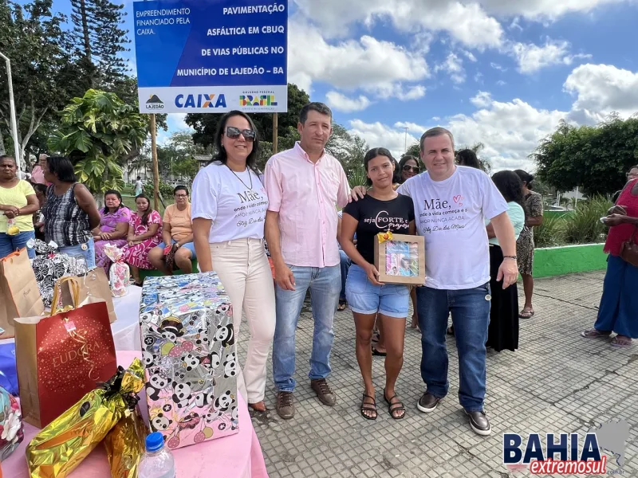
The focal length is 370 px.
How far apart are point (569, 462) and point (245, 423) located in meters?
2.10

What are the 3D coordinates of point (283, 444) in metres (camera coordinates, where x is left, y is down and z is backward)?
(0.23, 1.32, -2.37)

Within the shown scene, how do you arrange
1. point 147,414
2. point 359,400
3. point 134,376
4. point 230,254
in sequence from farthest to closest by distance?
point 359,400, point 230,254, point 147,414, point 134,376

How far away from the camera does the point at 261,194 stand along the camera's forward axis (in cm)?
244

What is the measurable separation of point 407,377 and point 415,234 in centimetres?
136

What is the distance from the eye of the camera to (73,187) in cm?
378

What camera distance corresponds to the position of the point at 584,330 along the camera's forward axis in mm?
4285

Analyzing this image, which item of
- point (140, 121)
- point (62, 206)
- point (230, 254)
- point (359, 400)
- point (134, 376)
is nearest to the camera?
point (134, 376)

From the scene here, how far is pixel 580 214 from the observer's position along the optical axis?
27.1 ft

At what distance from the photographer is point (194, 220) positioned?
2.21 meters

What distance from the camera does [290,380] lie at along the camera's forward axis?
8.93 ft

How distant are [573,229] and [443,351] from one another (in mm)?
7275

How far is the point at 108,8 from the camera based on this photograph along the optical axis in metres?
27.9

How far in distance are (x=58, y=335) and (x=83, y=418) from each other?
0.35 m

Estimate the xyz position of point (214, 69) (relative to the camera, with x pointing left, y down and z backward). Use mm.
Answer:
(1258, -2048, -4469)

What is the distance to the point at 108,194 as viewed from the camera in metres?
5.74

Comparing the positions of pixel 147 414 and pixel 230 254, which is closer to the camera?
pixel 147 414

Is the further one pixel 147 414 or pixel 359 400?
pixel 359 400

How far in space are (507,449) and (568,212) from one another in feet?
29.2

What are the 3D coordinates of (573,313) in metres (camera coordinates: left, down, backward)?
(-3.33, 0.98, -4.84)

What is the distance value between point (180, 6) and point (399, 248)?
4055 mm

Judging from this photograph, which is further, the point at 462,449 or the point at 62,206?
the point at 62,206

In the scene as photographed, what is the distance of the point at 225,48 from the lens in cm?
439
